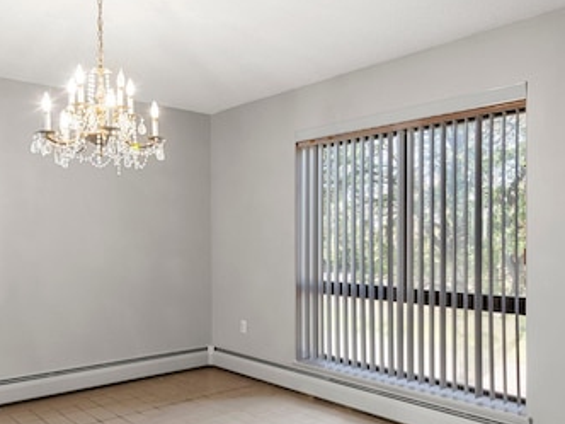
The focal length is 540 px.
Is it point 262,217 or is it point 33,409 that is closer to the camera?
point 33,409

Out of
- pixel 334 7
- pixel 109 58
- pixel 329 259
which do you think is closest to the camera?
pixel 334 7

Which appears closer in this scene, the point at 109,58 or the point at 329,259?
the point at 109,58

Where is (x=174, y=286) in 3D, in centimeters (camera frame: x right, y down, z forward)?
(-109, 75, 524)

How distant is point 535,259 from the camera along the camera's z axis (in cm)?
338

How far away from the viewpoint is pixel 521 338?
3.47m

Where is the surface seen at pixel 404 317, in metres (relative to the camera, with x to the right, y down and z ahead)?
(0.87, 0.79, 4.04)

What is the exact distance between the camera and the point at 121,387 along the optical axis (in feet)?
15.2

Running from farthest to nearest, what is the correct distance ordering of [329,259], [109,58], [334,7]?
[329,259] > [109,58] > [334,7]

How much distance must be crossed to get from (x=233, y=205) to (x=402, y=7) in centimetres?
263

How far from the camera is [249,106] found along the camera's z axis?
17.3 feet

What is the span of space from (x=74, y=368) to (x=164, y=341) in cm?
96

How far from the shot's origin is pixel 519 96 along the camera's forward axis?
3508mm

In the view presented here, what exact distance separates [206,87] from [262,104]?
646 mm

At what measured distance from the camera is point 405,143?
409 cm

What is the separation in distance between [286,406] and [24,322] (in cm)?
227

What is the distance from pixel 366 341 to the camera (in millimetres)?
4270

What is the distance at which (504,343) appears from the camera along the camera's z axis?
3537 mm

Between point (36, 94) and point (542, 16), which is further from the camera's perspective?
point (36, 94)

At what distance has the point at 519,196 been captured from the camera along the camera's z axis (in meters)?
3.51

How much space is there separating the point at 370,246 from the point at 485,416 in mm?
1427

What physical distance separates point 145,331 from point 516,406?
315cm

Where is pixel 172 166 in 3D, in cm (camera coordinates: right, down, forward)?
(-111, -45, 530)
